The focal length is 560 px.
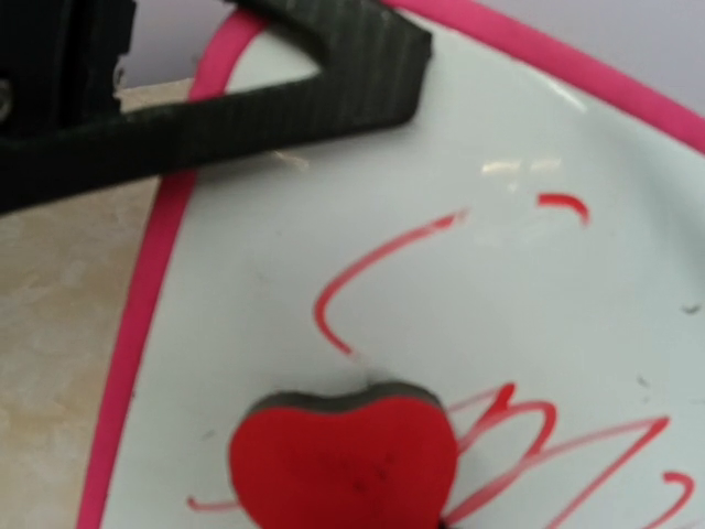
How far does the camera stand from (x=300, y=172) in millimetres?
89

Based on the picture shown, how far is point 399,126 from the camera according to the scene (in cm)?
8.2

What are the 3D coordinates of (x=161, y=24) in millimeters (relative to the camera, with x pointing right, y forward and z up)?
(-202, 568, 261)

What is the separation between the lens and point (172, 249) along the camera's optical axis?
0.093 m

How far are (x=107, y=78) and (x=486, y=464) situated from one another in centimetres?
10.5

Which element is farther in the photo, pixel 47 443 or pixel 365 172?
pixel 47 443

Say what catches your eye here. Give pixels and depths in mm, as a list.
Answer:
- red heart-shaped eraser [345,463]: 87 mm

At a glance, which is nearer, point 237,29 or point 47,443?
point 237,29

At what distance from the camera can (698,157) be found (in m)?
0.085

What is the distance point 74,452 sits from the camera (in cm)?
27.0

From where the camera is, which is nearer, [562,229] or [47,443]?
[562,229]

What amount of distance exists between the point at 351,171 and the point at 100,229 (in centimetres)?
34.8

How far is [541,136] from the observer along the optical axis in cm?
8.6

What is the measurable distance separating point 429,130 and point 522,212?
0.021m

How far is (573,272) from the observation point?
3.62 inches

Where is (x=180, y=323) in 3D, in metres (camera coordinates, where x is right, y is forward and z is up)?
(-0.030, 0.097, -0.010)

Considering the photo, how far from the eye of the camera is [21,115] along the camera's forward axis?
7.7cm

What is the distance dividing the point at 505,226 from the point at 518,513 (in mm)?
58
